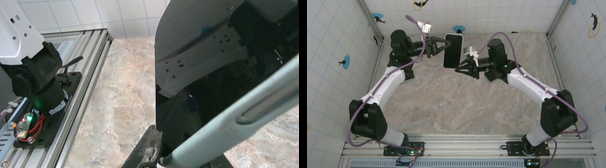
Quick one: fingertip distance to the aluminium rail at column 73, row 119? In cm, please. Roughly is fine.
42 centimetres.
